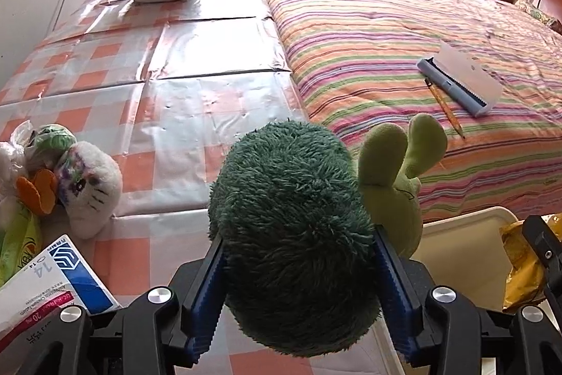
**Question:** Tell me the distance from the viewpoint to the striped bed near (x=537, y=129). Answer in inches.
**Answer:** Around 18 inches

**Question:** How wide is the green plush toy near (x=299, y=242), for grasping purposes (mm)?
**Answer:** Around 52 millimeters

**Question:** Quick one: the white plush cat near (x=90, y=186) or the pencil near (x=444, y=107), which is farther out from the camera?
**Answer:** The pencil

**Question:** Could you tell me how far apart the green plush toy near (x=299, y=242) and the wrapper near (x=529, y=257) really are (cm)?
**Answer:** Around 18 centimeters

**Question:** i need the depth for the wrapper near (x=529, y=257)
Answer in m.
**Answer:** Around 0.17 meters

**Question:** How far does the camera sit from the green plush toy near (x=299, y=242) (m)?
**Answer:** Around 0.10 meters

